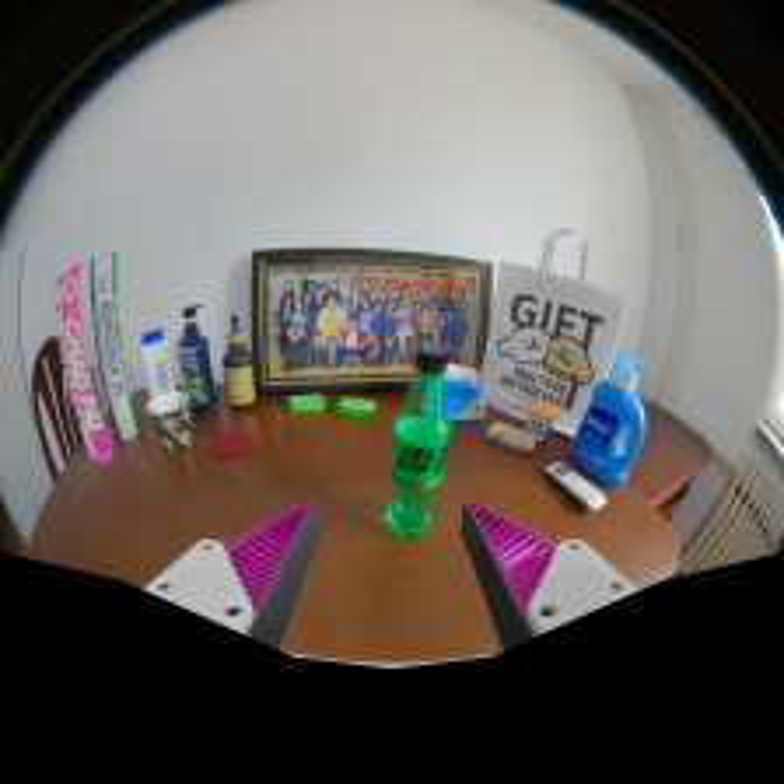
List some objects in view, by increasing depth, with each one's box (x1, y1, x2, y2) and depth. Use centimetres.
1. green soda bottle: [385, 346, 452, 539], 30.6 cm
2. white remote control: [546, 462, 606, 511], 40.0 cm
3. blue detergent bottle: [570, 354, 648, 486], 45.3 cm
4. patterned paper cup: [147, 392, 196, 455], 45.7 cm
5. white bottle: [140, 329, 175, 399], 48.4 cm
6. red round coaster: [210, 430, 252, 458], 52.6 cm
7. dark blue pump bottle: [178, 304, 217, 413], 54.4 cm
8. brown pump bottle: [224, 315, 256, 406], 60.0 cm
9. white gift bag: [483, 228, 623, 434], 60.2 cm
10. green small packet: [287, 392, 329, 413], 65.8 cm
11. green small packet: [336, 396, 378, 416], 66.4 cm
12. framed group photo: [252, 248, 494, 392], 70.6 cm

